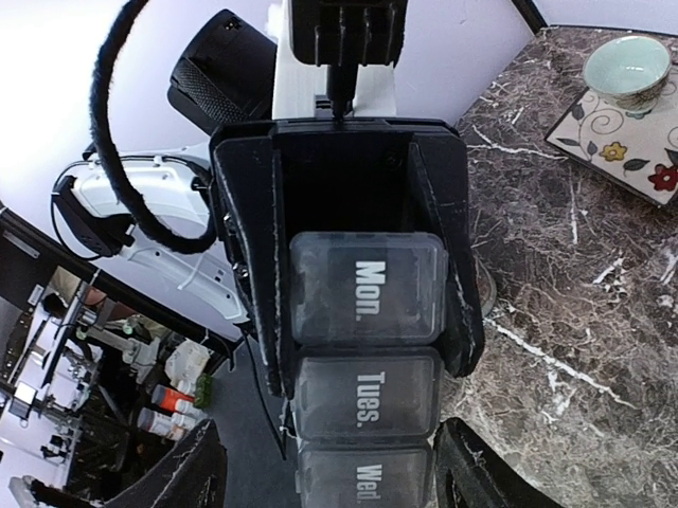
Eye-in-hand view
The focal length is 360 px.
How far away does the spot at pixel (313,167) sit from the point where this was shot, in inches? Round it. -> 5
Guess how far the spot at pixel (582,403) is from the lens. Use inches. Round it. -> 10
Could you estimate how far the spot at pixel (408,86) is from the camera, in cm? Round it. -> 62
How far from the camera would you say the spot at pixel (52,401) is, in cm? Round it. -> 237
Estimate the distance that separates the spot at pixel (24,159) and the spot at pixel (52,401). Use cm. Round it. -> 300
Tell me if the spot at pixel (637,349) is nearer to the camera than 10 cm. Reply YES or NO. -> NO
